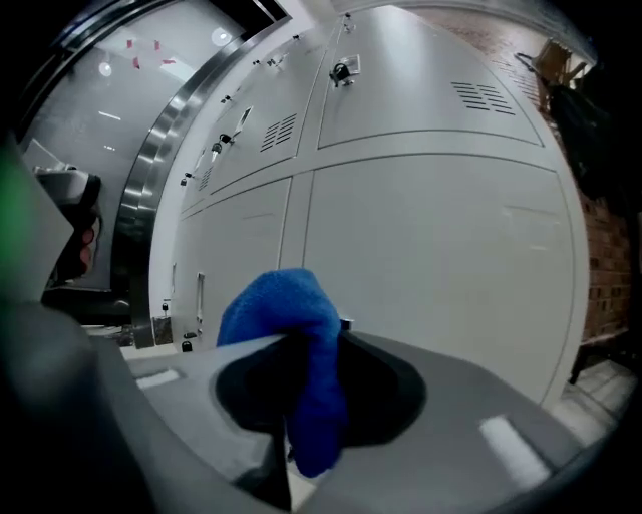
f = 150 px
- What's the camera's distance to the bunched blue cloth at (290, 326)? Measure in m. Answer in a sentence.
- The bunched blue cloth at (290, 326) sits 0.089 m from the camera.
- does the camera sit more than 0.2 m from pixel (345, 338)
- No.
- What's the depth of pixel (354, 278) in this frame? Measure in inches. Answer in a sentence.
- The estimated depth of pixel (354, 278) from the camera is 4.9 in.
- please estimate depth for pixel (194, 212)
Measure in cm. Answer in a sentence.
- The distance between the lens and pixel (194, 212) is 34.2 cm.
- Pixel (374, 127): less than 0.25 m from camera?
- Yes.
